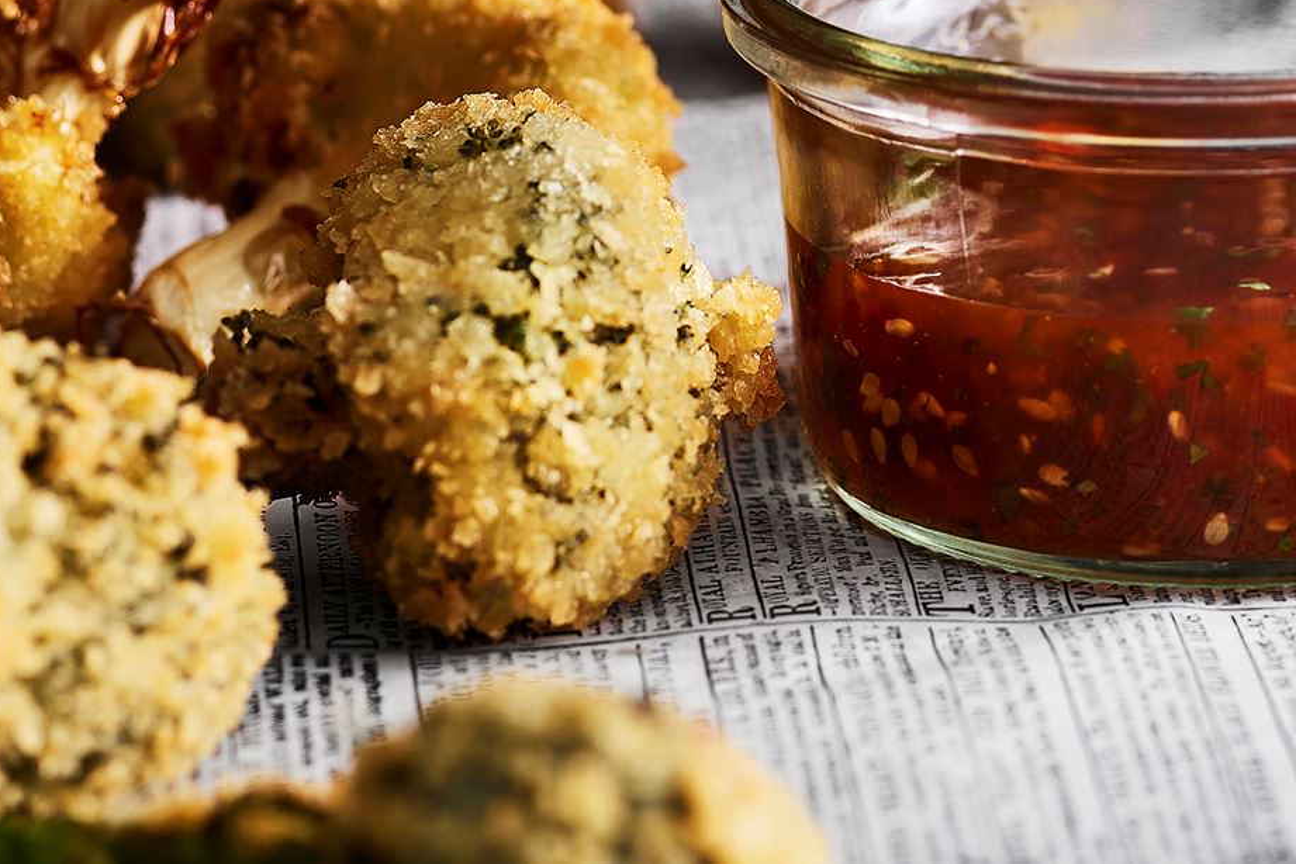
* **gripper opening for the breaded broccoli floret near x=505, y=369:** 5 cm
* **distance from camera to the breaded broccoli floret near x=505, y=369:** 28 cm
